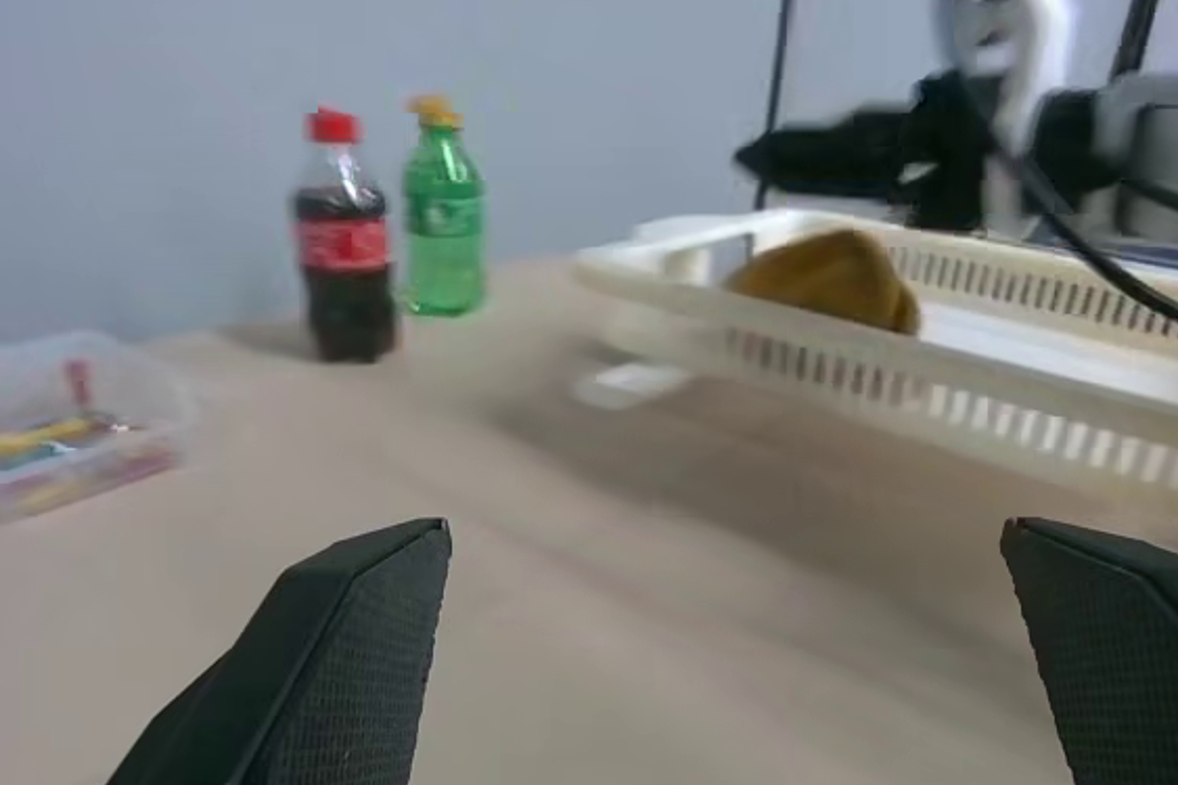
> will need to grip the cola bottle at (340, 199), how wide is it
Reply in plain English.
Somewhere near 5cm.
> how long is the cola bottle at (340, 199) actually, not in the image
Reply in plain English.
15cm.
